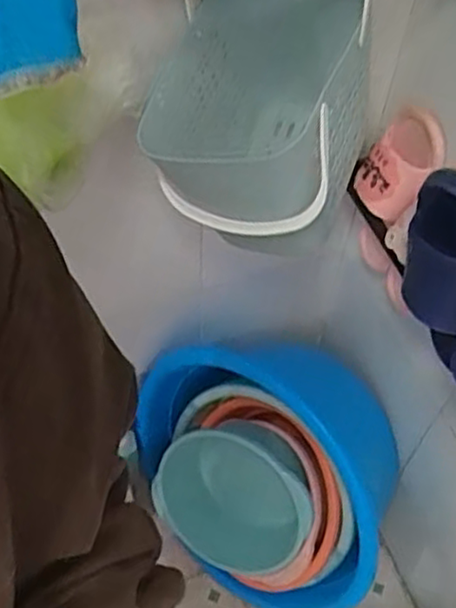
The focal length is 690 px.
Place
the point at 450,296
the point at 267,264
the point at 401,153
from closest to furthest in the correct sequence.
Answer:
the point at 450,296 → the point at 401,153 → the point at 267,264

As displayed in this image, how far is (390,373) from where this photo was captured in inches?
44.27

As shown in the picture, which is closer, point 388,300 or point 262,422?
point 388,300

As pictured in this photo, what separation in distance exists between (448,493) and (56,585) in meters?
0.85

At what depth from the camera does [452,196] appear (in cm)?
68.6

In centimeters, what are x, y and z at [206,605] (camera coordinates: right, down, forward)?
(-4.1, 56.9, 126.4)

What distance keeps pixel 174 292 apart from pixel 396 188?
1.247ft

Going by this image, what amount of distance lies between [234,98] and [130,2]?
0.574ft

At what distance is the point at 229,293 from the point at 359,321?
0.756 feet

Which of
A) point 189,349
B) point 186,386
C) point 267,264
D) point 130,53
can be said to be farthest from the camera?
point 186,386

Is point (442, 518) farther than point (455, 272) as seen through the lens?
Yes

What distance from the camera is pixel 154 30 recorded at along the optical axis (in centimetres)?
69.5

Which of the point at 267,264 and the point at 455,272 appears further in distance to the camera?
the point at 267,264

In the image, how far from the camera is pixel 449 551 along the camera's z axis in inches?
42.74

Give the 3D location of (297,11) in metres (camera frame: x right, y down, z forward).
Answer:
(0.070, -0.291, 0.723)

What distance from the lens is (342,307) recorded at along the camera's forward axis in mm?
1161

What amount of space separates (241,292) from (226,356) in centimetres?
10.1

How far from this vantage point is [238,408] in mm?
1210

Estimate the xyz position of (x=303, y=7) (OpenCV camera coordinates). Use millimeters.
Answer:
(75, -292, 715)

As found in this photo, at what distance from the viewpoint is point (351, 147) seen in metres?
0.77

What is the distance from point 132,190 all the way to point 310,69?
0.916 ft

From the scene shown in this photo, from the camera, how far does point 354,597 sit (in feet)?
3.62

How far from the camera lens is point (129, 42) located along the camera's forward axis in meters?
0.67
